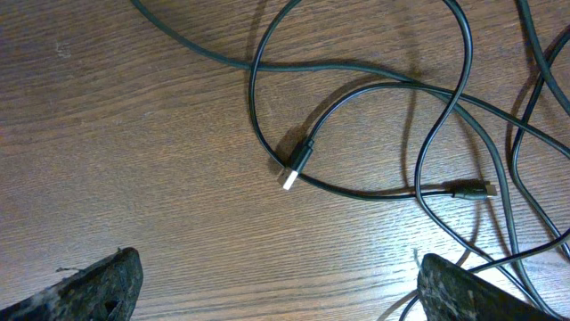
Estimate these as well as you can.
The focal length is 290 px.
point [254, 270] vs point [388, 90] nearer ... Point [388, 90].
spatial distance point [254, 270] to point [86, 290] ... 0.15 metres.
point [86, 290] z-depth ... 0.07 metres.
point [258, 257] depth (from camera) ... 0.21 metres.
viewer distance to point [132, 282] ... 0.09 metres.
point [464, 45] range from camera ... 0.17 metres.
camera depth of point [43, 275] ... 0.22 metres.
